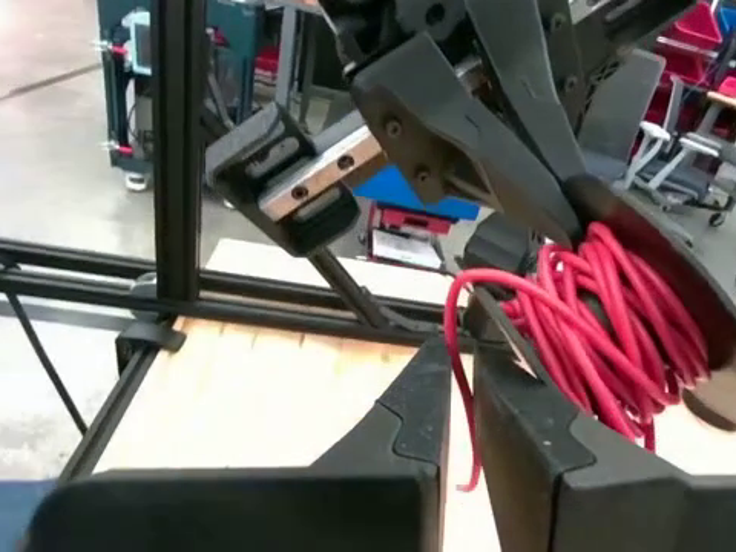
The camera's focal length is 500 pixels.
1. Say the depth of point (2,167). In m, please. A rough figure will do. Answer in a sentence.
Relative to the camera, point (2,167) sits at a depth of 2.34 metres.
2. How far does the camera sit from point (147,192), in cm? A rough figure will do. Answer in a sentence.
The depth of point (147,192) is 240 centimetres.
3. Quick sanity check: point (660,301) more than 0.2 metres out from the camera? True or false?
False
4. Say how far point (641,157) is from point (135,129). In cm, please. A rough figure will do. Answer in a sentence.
The segment joining point (641,157) and point (135,129) has a length of 277 centimetres.
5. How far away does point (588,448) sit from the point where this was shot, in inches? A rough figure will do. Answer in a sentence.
The z-distance from the camera to point (588,448) is 2 inches.
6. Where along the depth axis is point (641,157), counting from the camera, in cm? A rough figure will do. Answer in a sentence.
The distance from the camera to point (641,157) is 288 centimetres.
